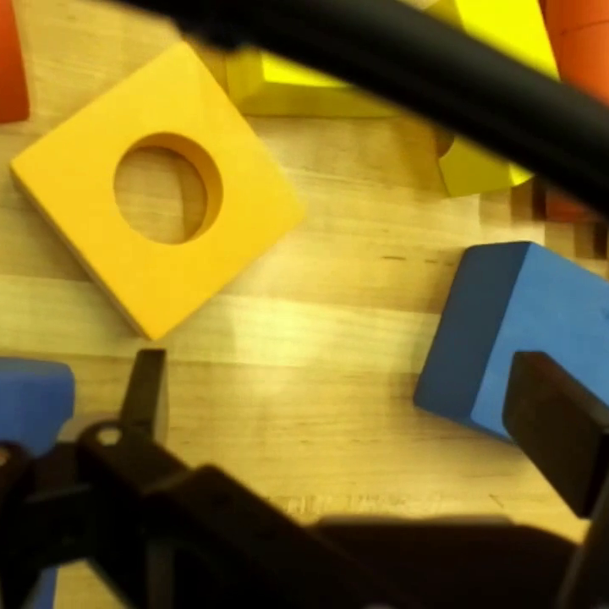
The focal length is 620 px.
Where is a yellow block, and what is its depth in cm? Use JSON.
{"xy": [169, 111], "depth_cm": 21.4}
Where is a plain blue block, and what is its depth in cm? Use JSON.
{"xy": [530, 303], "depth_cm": 24.6}
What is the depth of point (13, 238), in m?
0.22
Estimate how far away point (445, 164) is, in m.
0.27
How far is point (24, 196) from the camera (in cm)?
22.2
